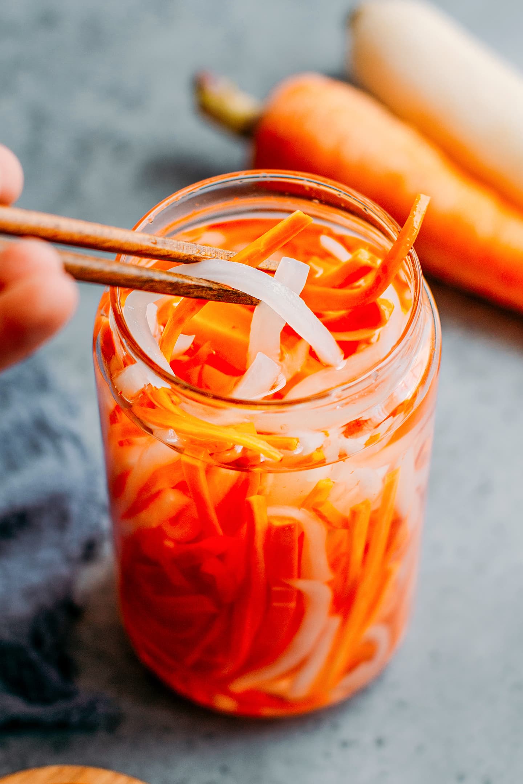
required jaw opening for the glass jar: 3.1 inches
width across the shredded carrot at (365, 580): 0.2 inches
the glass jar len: 5.3 inches
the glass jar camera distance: 12.4 inches
